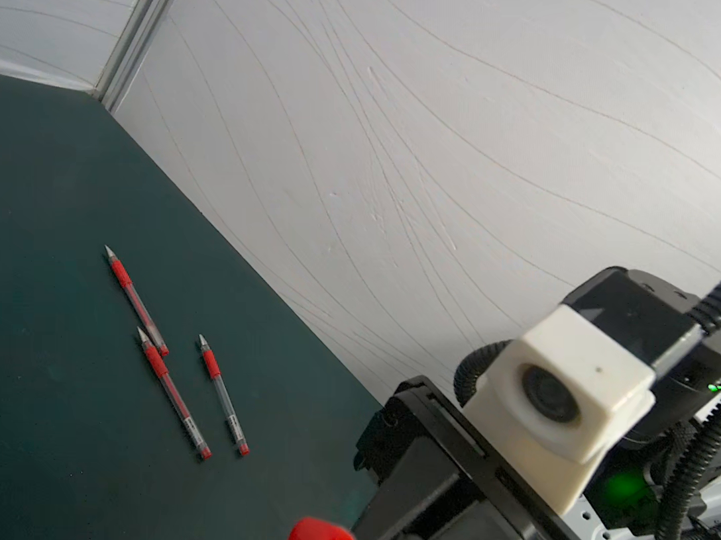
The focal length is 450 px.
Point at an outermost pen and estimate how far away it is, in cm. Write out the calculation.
Position in the image: (210, 358)
Edge pixels: (200, 335), (245, 455)
Size in pixels = √((245 − 200)² + (455 − 335)²) = 128 px
Physical size ≈ 13.1 cm
Depth = focal length × physical size / size in pixels = 450 × 13.1 / 128 = 46.1 cm
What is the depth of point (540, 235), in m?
0.583
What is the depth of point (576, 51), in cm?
52.7
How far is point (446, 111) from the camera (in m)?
0.586
